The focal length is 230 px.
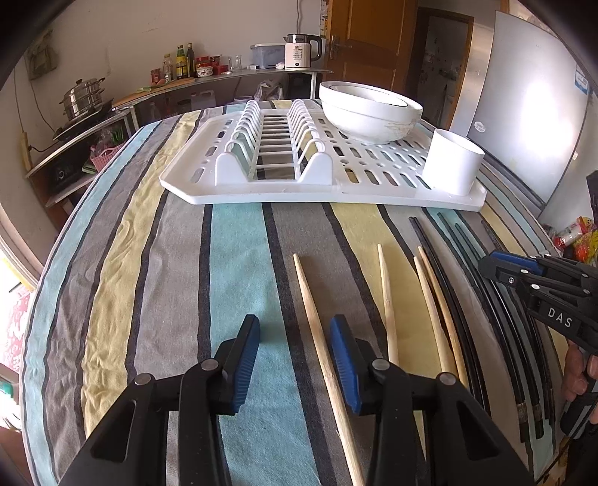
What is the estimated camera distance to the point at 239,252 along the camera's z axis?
0.161m

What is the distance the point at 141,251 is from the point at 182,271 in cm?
5.0

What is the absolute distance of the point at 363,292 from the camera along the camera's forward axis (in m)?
0.146

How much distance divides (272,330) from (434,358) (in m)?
0.103

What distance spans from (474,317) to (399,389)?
12.5 centimetres

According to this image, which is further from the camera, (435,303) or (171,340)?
(435,303)

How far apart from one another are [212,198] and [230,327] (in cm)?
10.8

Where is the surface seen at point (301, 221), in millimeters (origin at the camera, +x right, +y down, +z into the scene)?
(4, -32, 184)

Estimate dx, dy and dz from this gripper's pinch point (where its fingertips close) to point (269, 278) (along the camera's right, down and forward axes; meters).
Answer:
(-0.017, -0.024, 0.019)

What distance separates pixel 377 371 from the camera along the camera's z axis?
0.069m

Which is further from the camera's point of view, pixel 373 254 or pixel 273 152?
pixel 273 152

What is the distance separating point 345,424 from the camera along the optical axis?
0.306ft

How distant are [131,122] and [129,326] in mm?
1178

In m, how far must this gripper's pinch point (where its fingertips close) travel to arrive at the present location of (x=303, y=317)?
0.006

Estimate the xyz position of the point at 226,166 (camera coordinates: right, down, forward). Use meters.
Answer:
(-0.061, -0.082, 0.181)

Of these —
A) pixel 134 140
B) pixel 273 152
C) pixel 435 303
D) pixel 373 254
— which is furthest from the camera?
pixel 134 140

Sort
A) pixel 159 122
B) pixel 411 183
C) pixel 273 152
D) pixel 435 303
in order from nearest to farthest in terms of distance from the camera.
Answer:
pixel 435 303, pixel 411 183, pixel 273 152, pixel 159 122

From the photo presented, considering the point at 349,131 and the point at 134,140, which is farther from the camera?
the point at 134,140

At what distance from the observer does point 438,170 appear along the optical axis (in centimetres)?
21.3

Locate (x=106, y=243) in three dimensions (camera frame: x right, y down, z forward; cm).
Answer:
(-18.0, -1.7, 16.3)

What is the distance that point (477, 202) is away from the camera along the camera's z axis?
20.3 cm

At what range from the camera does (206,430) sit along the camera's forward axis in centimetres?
4.7

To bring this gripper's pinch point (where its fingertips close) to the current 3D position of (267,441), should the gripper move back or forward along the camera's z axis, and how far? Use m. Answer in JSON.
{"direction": "back", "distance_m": 0.042}

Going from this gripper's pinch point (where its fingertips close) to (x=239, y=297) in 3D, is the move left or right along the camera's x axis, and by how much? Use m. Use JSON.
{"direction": "left", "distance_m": 0.035}

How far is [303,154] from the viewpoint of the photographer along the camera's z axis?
0.216 meters

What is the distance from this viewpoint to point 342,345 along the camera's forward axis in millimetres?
90

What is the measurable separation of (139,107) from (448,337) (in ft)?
4.634
